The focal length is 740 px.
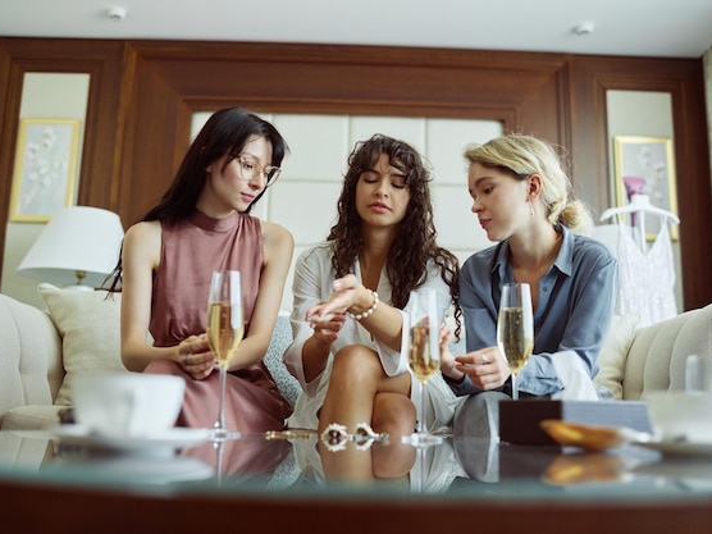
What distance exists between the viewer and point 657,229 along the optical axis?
3817 millimetres

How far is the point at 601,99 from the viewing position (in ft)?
12.9

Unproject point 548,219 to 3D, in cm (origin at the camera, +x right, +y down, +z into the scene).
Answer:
(51, -12, 194)

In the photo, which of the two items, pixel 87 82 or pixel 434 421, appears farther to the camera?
pixel 87 82

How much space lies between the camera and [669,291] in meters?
3.26

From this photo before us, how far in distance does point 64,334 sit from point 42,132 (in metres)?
1.86

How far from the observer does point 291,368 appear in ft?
6.07

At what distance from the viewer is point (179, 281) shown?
187 centimetres

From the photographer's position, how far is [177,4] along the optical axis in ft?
11.8

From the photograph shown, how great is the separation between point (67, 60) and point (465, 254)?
235cm

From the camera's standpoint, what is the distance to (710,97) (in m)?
3.84

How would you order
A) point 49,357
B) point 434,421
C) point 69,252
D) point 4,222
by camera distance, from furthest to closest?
point 4,222 > point 69,252 > point 49,357 > point 434,421

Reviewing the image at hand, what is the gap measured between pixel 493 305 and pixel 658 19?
100 inches

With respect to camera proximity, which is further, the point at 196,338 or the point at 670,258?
the point at 670,258

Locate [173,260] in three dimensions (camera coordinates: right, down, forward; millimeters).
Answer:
(-469, -16, 1898)

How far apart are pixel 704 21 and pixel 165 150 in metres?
2.81

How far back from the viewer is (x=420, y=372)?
1148mm

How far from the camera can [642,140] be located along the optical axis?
3.89 metres

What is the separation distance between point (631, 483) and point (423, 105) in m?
3.48

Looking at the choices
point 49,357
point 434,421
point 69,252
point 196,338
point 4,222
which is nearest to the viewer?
point 196,338

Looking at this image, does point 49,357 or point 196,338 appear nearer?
point 196,338

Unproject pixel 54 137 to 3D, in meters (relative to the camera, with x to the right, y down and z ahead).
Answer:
(-1.58, -0.68, 3.87)

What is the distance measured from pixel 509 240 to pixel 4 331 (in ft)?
4.53
